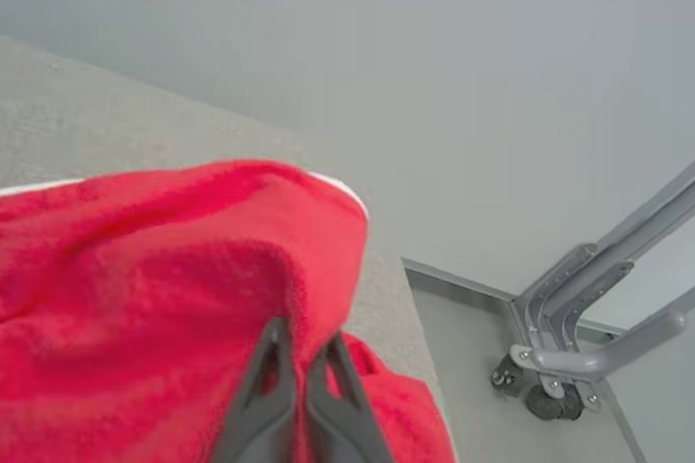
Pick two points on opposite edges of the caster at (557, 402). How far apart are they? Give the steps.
Physical size ≈ 10.7 cm
Endpoints: (524, 402), (582, 402)
Apparent size = 582 − 524 = 58 px
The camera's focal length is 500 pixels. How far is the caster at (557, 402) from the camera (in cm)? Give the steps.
Depth = focal length × physical size / apparent size = 500 × 10.7 / 58 = 92.2 cm
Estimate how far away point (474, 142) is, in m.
0.725
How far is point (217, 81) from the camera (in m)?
0.639
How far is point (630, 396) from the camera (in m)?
0.872
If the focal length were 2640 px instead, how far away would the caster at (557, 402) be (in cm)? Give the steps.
Depth = focal length × physical size / apparent size = 2640 × 10.7 / 58 = 487.0 cm
